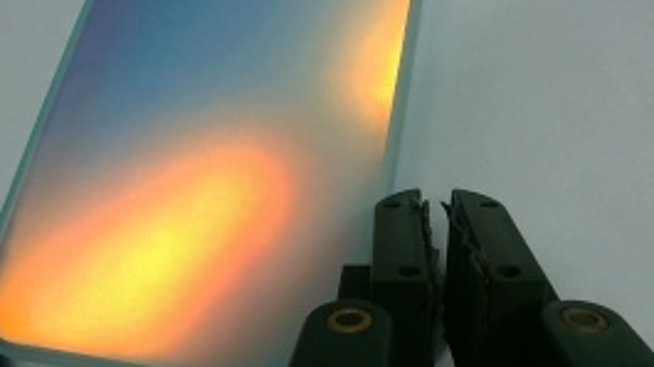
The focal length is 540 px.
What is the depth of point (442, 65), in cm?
12.7
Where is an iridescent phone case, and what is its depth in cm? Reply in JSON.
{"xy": [201, 181], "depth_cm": 10.8}
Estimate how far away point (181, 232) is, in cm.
10.5
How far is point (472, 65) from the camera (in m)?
0.128
